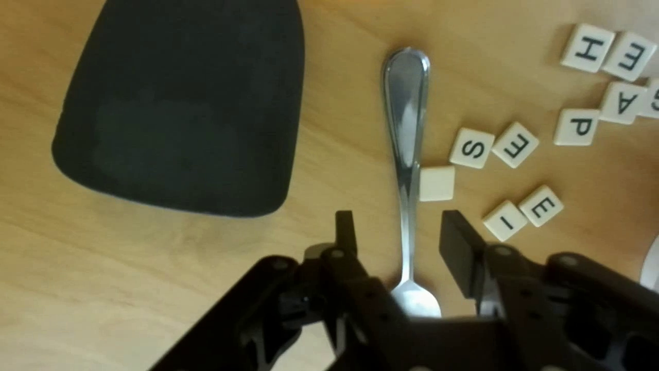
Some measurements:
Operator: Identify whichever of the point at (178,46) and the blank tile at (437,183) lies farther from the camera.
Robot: The blank tile at (437,183) is more distant.
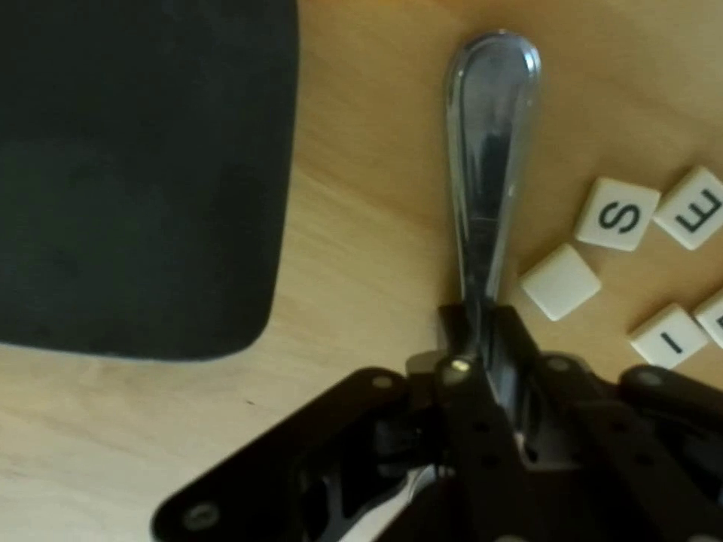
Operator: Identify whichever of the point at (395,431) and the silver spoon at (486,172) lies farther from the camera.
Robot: The silver spoon at (486,172) is more distant.
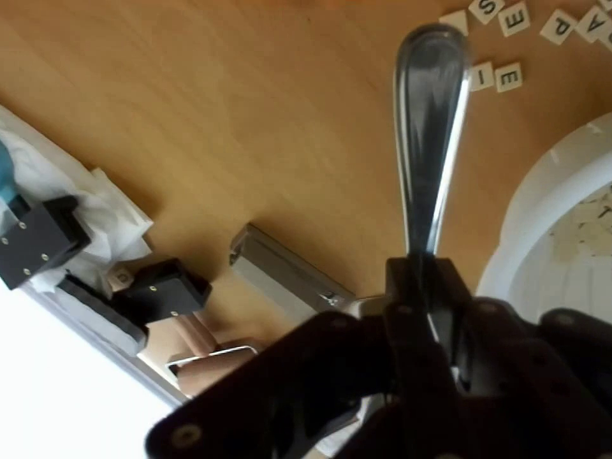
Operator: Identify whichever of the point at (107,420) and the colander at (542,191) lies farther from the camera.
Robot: The point at (107,420) is more distant.
